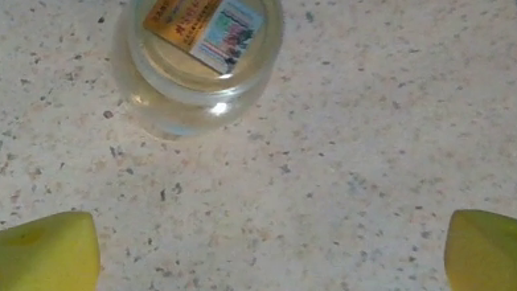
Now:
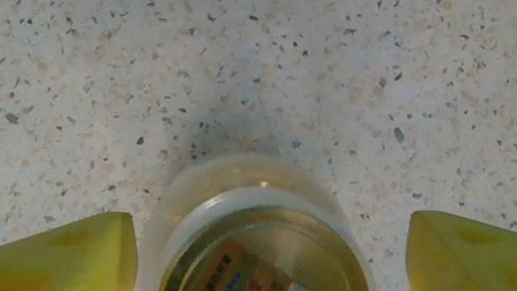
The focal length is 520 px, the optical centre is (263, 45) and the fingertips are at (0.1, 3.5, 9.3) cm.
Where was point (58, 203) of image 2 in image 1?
[32, 69]
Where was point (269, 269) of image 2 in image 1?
out of view
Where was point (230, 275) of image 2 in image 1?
out of view
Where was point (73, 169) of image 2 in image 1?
[44, 42]
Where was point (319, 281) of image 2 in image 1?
out of view
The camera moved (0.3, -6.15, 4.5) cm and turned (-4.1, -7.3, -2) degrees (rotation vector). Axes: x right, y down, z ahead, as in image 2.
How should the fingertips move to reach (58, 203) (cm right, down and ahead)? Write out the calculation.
Same point in image 1: (32, 69)
Lens distortion: small
Corrected for the turn = (32, 69) rotated by (4.1, 7.3, 2) degrees = (107, 25)
Disparity in y = 25 − 203 = -178 px
Pixels from centre = 25 − 45 = -20 px
Depth = (focal length × move down − pixels from centre × move ahead) / disparity = (520 × (-6.15) − (-20) × 4.5) / (-178) = (-3198 − (-90)) / (-178) = -3108 / (-178) = 17.5 cm
Right of the camera = (x − centre x) × depth / focal length = (58 − 263) × 17.5 / 520 = -6.9 cm
Down from the camera = (y − centre y) × depth / focal length = (203 − 45) × 17.5 / 520 = 5.3 cm
From the fingertips = (right, down, depth) − fingertips = (-6.9, 5.3, 17.5) − (0.1, 3.5, 9.3) = (-7.0, 1.8, 8.2) cm
If I closed now, would that point be between the fingertips? no
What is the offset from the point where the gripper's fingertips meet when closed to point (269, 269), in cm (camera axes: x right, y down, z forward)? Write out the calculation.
Same point in image 1: out of view, so can't triangulate
Depth ≈ 8.5 cm
Right of the camera = (x − centre x) × depth / focal length = (269 − 263) × 8.5 / 520 = 0.1 cm
Down from the camera = (y − centre y) × depth / focal length = (269 − 45) × 8.5 / 520 = 3.7 cm
From the fingertips = (right, down, depth) − fingertips = (0.1, 3.7, 8.5) − (0.1, 3.5, 9.3) = (0.0, 0.2, -0.8) cm
If I closed now, would that point be between the fingertips? yes
